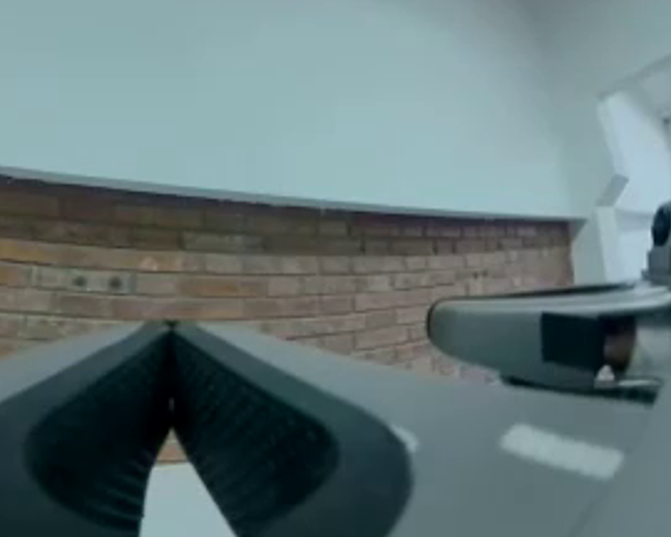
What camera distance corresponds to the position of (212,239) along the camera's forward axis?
3.002 feet

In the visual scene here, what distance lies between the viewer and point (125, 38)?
2.146 ft

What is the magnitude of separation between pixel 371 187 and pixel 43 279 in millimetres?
877

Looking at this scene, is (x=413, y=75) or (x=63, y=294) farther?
(x=413, y=75)

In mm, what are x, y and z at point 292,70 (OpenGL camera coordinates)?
(-91, 539, -960)

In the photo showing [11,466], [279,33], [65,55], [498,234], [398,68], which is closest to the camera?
[11,466]

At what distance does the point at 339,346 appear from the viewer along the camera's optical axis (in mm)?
1145

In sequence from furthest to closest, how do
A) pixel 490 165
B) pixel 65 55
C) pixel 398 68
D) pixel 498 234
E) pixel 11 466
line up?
pixel 498 234, pixel 490 165, pixel 398 68, pixel 65 55, pixel 11 466

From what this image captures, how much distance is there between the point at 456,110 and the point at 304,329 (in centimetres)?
101.4

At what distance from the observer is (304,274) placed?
1.09 meters

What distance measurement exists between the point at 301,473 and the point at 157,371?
5.0 cm

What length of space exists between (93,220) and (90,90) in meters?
0.30

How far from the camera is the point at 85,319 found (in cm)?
71.5

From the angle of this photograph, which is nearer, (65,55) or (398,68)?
(65,55)

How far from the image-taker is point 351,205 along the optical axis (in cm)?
105.6

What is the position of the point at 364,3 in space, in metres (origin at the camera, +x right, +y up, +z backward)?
(0.178, 0.946, -1.226)

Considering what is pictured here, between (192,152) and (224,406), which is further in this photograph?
(192,152)

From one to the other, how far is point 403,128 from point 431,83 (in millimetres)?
319

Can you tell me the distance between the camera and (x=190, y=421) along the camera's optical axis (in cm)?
10.7

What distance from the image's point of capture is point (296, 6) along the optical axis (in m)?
1.01

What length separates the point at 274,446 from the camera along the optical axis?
82mm

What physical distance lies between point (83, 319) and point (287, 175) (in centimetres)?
58.7

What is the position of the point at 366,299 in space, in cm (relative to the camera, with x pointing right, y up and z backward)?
(9.3, -9.3, -122.4)
